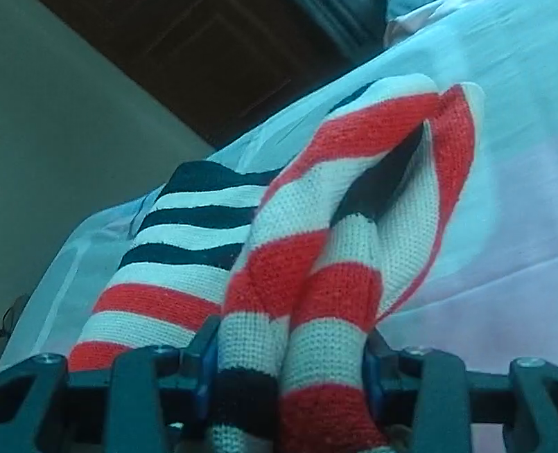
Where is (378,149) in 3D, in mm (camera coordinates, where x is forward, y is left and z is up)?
(131, -26, 20)

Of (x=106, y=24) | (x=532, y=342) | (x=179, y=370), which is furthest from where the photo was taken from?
(x=106, y=24)

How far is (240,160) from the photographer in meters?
0.508

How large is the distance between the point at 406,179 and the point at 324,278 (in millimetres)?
39

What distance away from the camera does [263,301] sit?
4.55 inches

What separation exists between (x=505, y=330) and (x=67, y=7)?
7.390 ft

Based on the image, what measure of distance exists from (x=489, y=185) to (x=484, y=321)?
7.7 cm

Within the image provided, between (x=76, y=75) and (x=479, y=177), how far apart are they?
207.0 centimetres

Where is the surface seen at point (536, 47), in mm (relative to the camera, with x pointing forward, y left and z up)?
(281, -161, 111)

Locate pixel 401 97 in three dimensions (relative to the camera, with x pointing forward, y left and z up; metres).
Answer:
(0.136, -0.034, 0.035)

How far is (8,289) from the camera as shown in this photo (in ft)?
4.938

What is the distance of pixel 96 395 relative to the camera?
0.086 m

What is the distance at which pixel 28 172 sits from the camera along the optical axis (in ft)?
5.559

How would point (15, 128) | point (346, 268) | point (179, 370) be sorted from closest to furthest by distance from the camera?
point (179, 370), point (346, 268), point (15, 128)

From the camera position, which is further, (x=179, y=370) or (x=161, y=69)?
(x=161, y=69)

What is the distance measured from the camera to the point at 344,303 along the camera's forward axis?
0.114m

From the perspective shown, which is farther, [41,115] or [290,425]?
[41,115]

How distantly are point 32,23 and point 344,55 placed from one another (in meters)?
1.315

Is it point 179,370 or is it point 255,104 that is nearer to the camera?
point 179,370

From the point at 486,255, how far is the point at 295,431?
0.170m

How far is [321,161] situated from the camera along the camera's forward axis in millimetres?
130

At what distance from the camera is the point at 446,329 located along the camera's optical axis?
0.758ft

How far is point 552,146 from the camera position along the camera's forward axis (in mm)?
232
